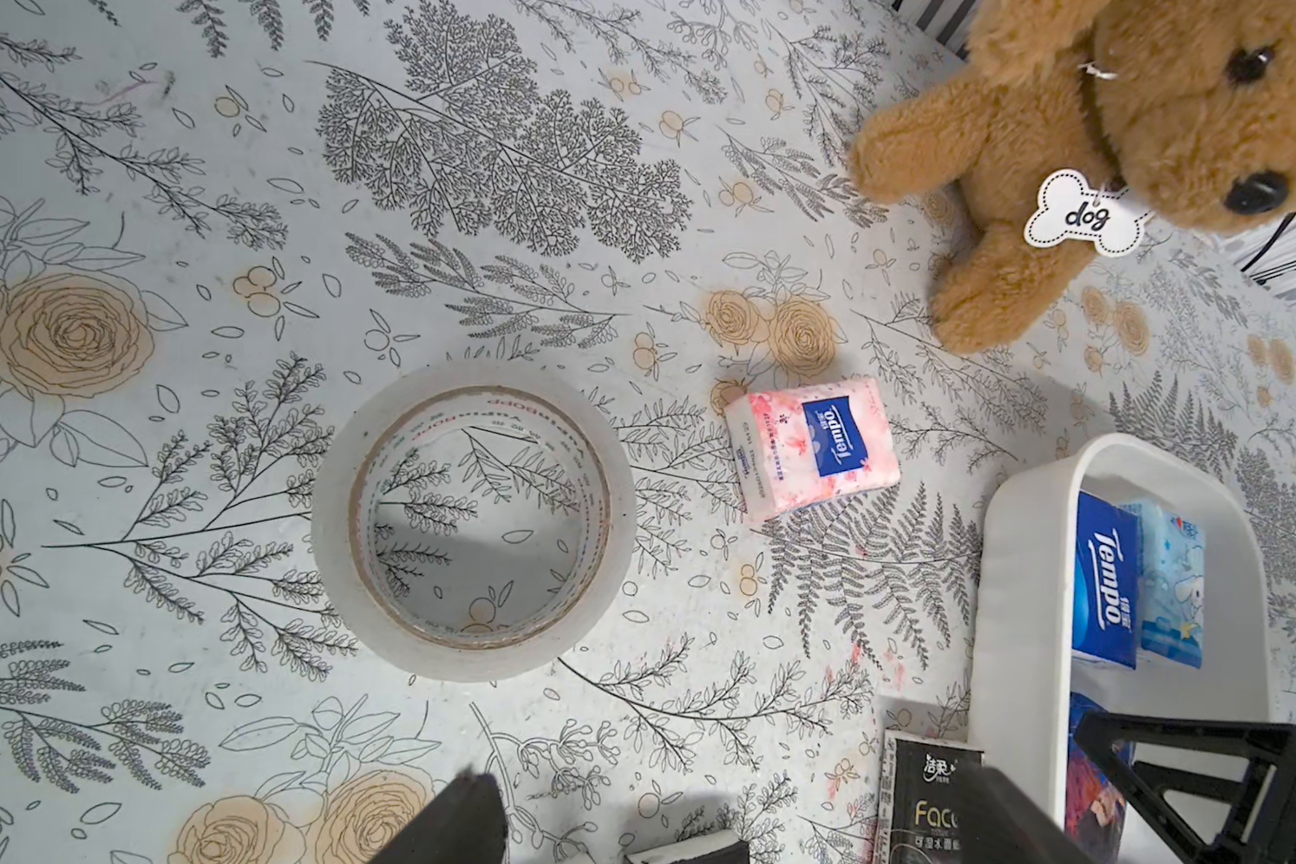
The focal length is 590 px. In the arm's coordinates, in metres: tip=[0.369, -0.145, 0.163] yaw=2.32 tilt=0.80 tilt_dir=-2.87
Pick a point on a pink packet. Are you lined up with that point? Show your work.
Pink packet: at (807, 435)
Spot straight below the gripper: (551, 683)
Error right in the picture: about 0.100 m
Error up in the picture: about 0.097 m
Picture right, in the arm's axes = (cos(yaw), sin(yaw)) = (cos(2.32), sin(2.32)) = (-0.681, 0.732)
Picture up, in the arm's axes = (-sin(yaw), cos(yaw)) = (-0.732, -0.681)
Move = error right * picture right + error up * picture up = 0.100 * (-0.681, 0.732) + 0.097 * (-0.732, -0.681) = (-0.139, 0.007) m
Goal = tip + move = (0.369, -0.145) + (-0.139, 0.007) = (0.230, -0.138) m
Length of the move = sqrt((-0.139)^2 + 0.007^2) = 0.139 m
Lined up (within 0.02 m)? 0.139 >= 0.02, so no
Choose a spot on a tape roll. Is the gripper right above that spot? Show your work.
Tape roll: at (472, 490)
Spot straight below the gripper: (551, 683)
Error right in the picture: about -0.035 m
Error up in the picture: about 0.069 m
Picture right, in the arm's axes = (cos(yaw), sin(yaw)) = (cos(2.32), sin(2.32)) = (-0.681, 0.732)
Picture up, in the arm's axes = (-sin(yaw), cos(yaw)) = (-0.732, -0.681)
Move = error right * picture right + error up * picture up = -0.035 * (-0.681, 0.732) + 0.069 * (-0.732, -0.681) = (-0.027, -0.073) m
Goal = tip + move = (0.369, -0.145) + (-0.027, -0.073) = (0.342, -0.218) m
Length of the move = sqrt((-0.027)^2 + (-0.073)^2) = 0.078 m
Lined up (within 0.02 m)? 0.078 >= 0.02, so no
